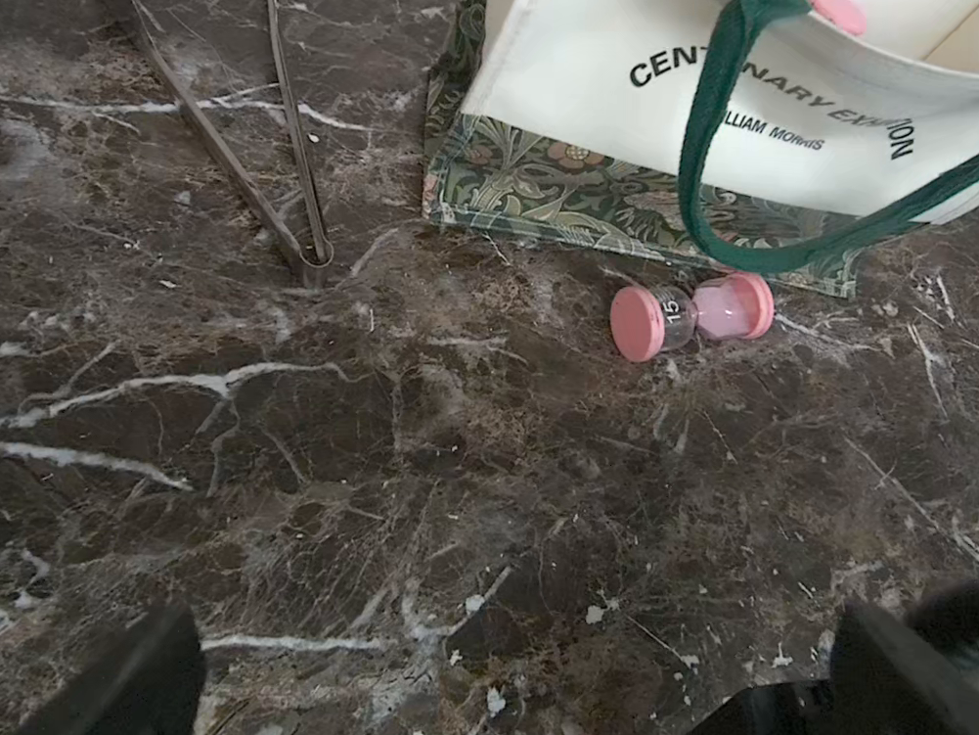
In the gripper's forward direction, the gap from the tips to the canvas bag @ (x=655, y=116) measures 0.285 m.
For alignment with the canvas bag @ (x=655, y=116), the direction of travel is right.
